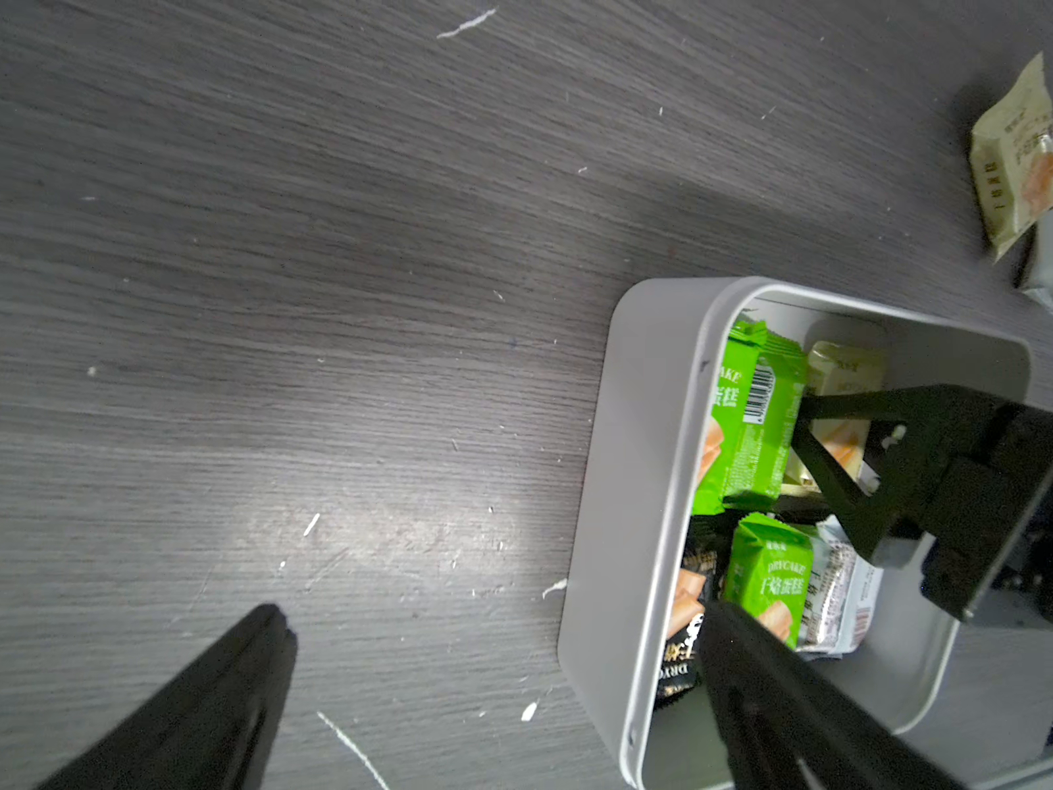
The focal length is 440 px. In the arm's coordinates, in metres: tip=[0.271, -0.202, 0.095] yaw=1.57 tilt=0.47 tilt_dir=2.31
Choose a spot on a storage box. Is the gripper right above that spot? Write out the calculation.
Storage box: at (675, 316)
Going straight down, the gripper lands at: (406, 491)
Gap right in the image ≈ 0.086 m
Gap up in the image ≈ 0.063 m
Image right, in the arm's axes = (cos(yaw), sin(yaw)) = (cos(1.57), sin(1.57)) = (0.001, 1.000)
Image up, in the arm's axes = (-sin(yaw), cos(yaw)) = (-1.000, 0.001)
Move = gap right × image right + gap up × image up = 0.086 × (0.001, 1.000) + 0.063 × (-1.000, 0.001) = (-0.063, 0.086) m
Goal = tip + move = (0.271, -0.202) + (-0.063, 0.086) = (0.208, -0.116) m
Length of the move = √((-0.063)² + 0.086²) = 0.107 m
Lined up (within 0.02 m)? 0.107 ≥ 0.02, so no
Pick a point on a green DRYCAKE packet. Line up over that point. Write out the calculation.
Green DRYCAKE packet: at (772, 552)
Going straight down, the gripper lands at: (406, 491)
Gap right in the image ≈ 0.156 m
Gap up in the image ≈ -0.035 m
Image right, in the arm's axes = (cos(yaw), sin(yaw)) = (cos(1.57), sin(1.57)) = (0.001, 1.000)
Image up, in the arm's axes = (-sin(yaw), cos(yaw)) = (-1.000, 0.001)
Move = gap right × image right + gap up × image up = 0.156 × (0.001, 1.000) + (-0.035) × (-1.000, 0.001) = (0.035, 0.156) m
Goal = tip + move = (0.271, -0.202) + (0.035, 0.156) = (0.306, -0.046) m
Length of the move = √(0.035² + 0.156²) = 0.160 m
Lined up before the move (within 0.02 m)? 0.160 ≥ 0.02, so no
